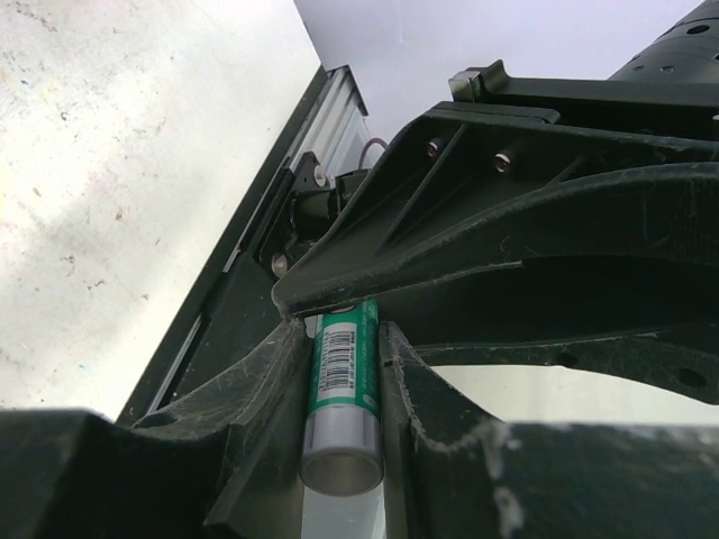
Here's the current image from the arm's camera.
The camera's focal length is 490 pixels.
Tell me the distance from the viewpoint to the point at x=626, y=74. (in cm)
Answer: It's 15 centimeters away.
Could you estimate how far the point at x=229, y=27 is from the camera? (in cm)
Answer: 54 centimeters or so.
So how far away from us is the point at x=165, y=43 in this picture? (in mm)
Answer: Approximately 451 millimeters.
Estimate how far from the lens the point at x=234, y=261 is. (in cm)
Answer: 52 centimeters or so.
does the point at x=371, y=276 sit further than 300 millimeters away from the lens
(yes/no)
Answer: No.
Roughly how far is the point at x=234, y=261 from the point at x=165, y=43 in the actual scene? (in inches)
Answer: Around 9 inches.
